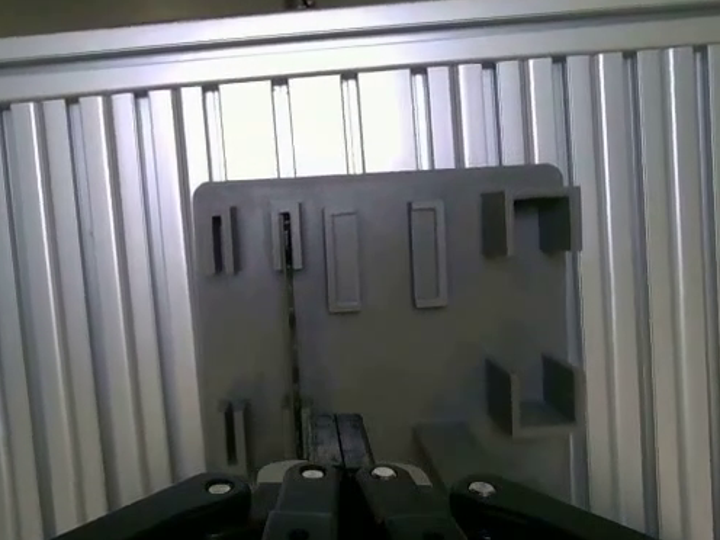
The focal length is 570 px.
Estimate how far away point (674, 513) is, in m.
0.333
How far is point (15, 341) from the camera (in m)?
0.332
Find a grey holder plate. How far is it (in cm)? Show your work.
Position in the image: (430, 272)
Endpoints: (198, 329), (564, 308)
Apparent size = √((564 − 198)² + (329 − 308)²) = 367 px
Physical size ≈ 20.8 cm
Depth = focal length × physical size ÷ apparent size = 570 × 20.8 ÷ 367 = 32.3 cm
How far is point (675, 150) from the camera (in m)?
0.324
